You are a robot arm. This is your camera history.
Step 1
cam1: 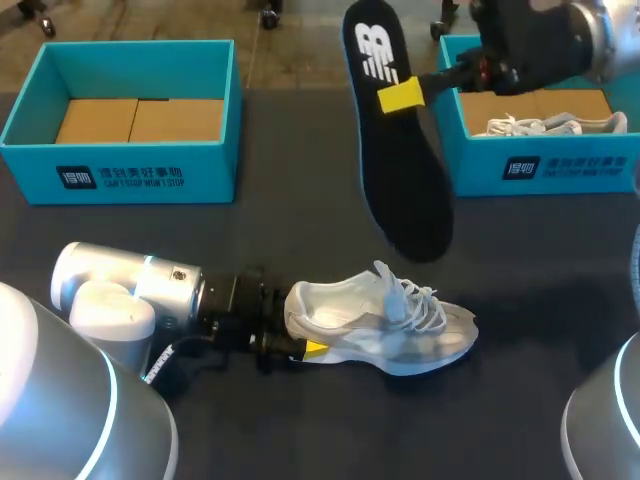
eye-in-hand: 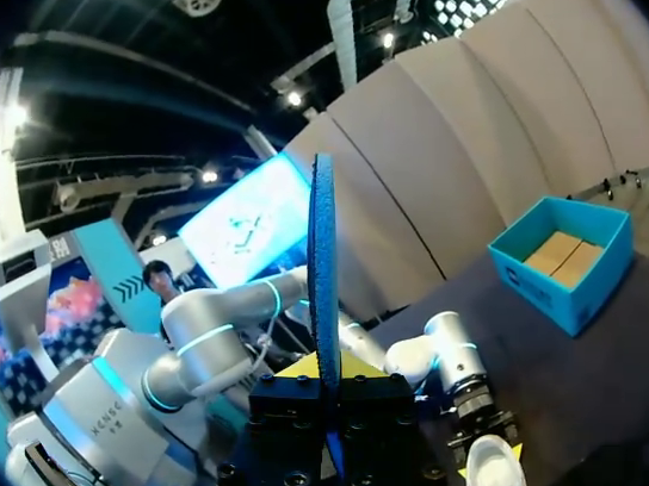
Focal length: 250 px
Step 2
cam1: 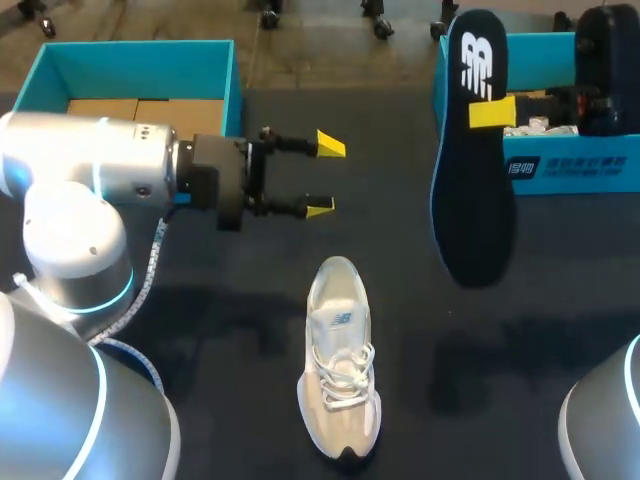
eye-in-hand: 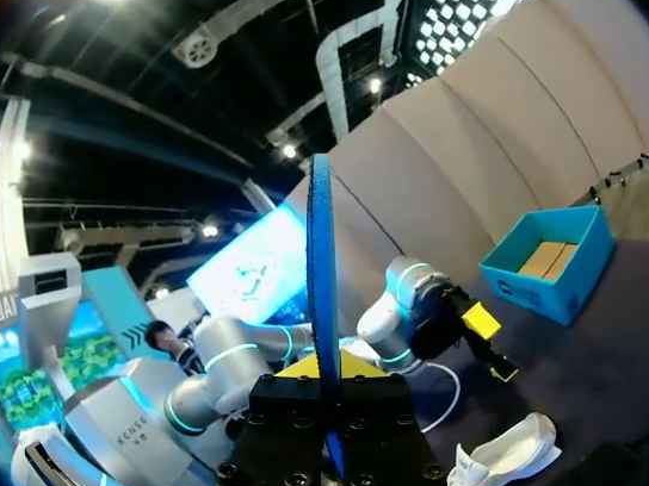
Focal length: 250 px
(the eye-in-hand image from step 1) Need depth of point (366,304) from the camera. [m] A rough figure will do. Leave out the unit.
2.3

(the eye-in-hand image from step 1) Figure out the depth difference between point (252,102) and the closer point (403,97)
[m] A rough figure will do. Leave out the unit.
2.5

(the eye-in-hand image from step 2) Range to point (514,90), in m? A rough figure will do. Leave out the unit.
1.4

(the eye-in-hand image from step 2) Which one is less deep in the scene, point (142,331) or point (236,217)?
point (142,331)

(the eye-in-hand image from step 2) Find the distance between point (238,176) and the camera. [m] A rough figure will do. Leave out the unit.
5.9

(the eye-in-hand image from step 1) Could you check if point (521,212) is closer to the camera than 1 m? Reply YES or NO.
NO

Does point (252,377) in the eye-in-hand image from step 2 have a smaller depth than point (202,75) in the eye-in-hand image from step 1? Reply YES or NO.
YES

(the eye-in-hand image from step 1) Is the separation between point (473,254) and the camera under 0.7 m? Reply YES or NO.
NO

